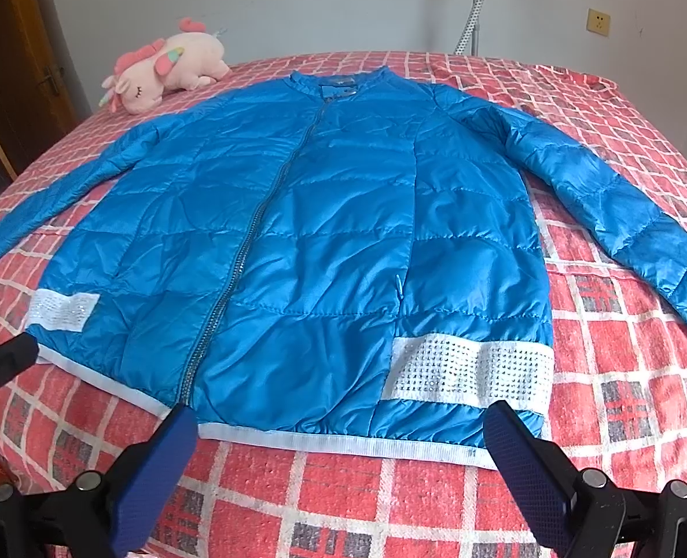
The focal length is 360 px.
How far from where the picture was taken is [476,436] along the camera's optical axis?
16.2cm

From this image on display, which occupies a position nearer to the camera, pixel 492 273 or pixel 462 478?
pixel 462 478

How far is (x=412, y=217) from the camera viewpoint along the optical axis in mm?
259

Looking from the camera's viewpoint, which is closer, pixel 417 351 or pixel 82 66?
pixel 417 351

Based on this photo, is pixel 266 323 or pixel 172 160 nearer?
pixel 266 323

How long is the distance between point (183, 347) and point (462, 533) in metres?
0.197

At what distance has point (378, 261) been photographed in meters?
0.234

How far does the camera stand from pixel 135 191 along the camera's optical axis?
1.127ft

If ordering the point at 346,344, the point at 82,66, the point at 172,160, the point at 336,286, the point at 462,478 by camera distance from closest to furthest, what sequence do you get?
the point at 462,478
the point at 346,344
the point at 336,286
the point at 172,160
the point at 82,66

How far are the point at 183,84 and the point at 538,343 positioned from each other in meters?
0.862

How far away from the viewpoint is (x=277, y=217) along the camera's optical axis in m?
0.276

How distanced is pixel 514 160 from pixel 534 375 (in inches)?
9.63

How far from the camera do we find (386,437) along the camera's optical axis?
16.9 cm

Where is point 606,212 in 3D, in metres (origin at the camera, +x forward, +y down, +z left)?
(0.278, -0.071, -0.261)

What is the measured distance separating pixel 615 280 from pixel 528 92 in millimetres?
469

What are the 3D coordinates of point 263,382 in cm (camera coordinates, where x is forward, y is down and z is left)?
(19.1, 5.8, 4.5)

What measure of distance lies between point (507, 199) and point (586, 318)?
12.1 centimetres

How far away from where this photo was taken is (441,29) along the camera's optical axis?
979 millimetres

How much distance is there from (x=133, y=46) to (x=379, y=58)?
1266 mm

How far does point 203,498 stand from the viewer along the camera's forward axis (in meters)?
0.160

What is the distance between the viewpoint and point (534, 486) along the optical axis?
7.0 cm

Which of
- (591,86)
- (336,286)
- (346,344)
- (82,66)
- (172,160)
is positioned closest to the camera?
(346,344)

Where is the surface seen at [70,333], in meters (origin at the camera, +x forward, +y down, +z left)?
(0.216, 0.039, 0.214)
